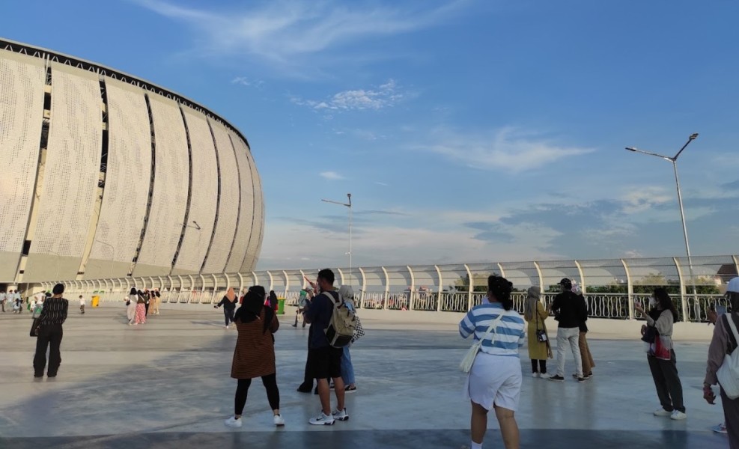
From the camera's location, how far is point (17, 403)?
555 cm

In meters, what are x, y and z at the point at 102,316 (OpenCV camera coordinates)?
(-13.33, 4.59, 24.69)

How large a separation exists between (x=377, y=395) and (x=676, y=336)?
12856mm

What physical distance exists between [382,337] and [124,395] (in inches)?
335

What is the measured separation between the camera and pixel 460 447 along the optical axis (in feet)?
13.7

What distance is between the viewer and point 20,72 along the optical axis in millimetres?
63406

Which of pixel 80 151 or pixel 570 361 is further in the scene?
pixel 80 151

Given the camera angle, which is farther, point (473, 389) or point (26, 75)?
point (26, 75)

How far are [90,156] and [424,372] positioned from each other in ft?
233

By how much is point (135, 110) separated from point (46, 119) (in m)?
11.4

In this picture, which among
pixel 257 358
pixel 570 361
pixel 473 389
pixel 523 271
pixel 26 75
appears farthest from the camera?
pixel 26 75

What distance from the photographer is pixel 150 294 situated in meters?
25.9

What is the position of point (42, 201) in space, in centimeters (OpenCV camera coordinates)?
(-4200, -293, 6334)

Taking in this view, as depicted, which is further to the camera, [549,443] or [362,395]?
[362,395]

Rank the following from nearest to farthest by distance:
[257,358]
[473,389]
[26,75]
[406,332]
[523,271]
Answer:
[473,389]
[257,358]
[406,332]
[523,271]
[26,75]

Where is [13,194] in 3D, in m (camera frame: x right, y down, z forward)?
(-43.62, -3.63, 60.53)

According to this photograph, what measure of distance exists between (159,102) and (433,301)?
70561 millimetres

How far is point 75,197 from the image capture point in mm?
65438

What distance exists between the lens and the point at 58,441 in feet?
13.7

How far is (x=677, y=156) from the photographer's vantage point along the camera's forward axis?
26750 mm

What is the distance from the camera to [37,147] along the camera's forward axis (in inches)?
2446

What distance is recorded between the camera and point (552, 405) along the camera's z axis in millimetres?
5805

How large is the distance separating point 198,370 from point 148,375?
81 cm
